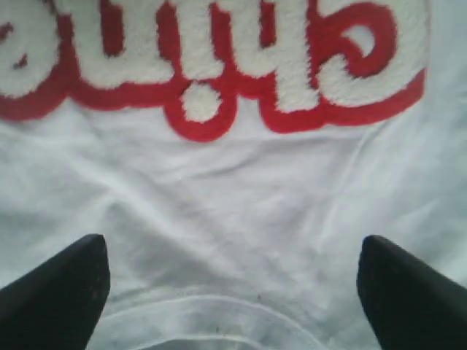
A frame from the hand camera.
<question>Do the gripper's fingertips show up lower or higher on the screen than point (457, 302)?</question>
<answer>higher</answer>
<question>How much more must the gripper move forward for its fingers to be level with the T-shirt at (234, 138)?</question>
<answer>3.3 inches</answer>
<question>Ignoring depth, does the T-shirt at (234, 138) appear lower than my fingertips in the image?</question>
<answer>no</answer>
